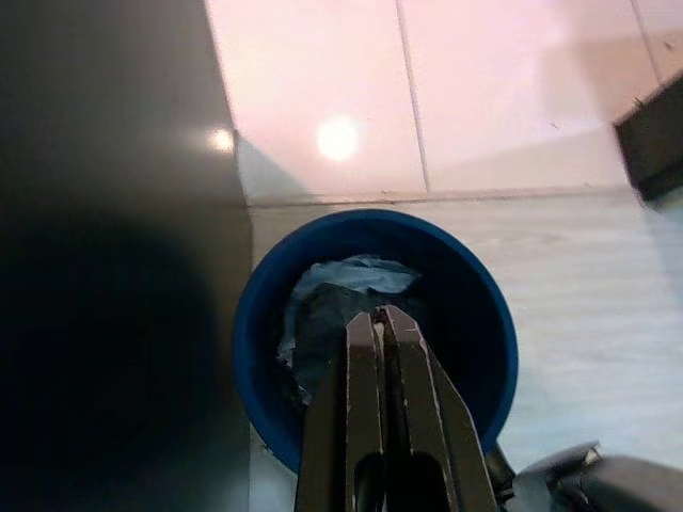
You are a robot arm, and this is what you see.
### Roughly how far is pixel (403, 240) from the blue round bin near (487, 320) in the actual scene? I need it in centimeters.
13.6cm.

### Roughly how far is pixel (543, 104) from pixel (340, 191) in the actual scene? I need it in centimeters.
52.1cm.

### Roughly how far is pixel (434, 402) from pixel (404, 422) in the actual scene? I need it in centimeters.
0.7cm.

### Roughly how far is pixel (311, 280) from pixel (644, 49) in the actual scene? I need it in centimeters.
111.0cm.

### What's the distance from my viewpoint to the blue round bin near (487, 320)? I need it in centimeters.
49.8cm.

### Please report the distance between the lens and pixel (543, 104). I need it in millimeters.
970mm.

